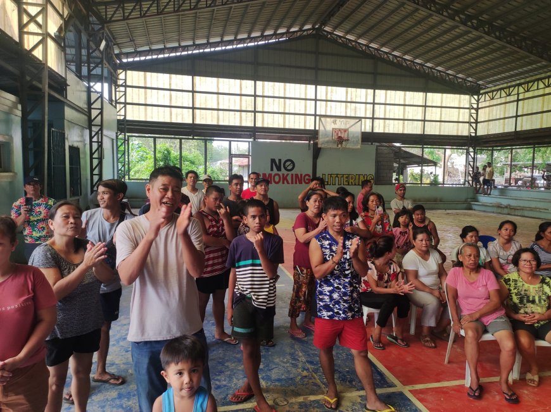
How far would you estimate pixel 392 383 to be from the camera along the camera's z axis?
3.04 m

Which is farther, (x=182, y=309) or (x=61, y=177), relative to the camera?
(x=61, y=177)

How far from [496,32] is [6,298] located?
1667cm

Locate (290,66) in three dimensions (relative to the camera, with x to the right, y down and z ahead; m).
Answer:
(0.69, -6.44, 17.56)

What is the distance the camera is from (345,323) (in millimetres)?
2662

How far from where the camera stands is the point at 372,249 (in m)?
3.88

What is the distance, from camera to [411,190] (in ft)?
62.6

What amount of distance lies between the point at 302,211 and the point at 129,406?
9.00 feet

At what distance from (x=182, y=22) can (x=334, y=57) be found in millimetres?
7672

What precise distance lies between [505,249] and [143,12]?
11.3 m

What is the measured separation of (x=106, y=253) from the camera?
7.71 ft

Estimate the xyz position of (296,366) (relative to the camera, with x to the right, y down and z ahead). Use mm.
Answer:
(183, 1383, 3279)

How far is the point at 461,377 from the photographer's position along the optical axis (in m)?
3.14

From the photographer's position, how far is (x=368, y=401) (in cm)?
267

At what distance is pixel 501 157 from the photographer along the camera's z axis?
27.6 meters

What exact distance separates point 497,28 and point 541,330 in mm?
14107

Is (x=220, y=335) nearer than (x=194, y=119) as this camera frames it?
Yes

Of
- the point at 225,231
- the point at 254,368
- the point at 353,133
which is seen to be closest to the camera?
the point at 254,368

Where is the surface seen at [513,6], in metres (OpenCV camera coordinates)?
(7.64, -6.41, 12.20)

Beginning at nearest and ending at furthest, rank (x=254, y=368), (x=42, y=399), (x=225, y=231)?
(x=42, y=399), (x=254, y=368), (x=225, y=231)

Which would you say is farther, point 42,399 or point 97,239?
point 97,239

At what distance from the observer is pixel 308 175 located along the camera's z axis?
17469 millimetres

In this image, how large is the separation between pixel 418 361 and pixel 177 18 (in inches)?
513
